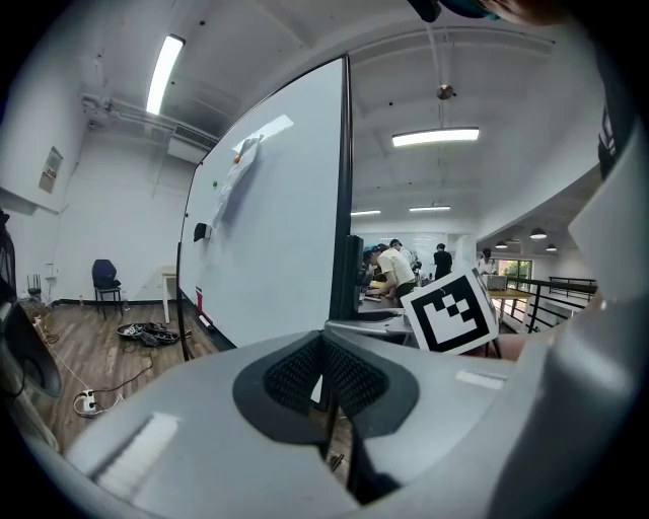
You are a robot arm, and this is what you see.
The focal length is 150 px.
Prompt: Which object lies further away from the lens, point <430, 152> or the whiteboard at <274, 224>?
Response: It would be point <430, 152>.

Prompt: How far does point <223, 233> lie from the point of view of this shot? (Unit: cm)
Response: 45.4 centimeters from the camera.

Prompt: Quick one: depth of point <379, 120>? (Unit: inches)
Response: Around 83.6 inches.

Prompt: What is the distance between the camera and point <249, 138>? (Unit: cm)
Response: Point <249, 138> sits about 42.7 centimeters away.

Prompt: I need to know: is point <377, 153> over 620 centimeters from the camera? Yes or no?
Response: No

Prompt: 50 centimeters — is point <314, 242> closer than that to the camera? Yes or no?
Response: Yes

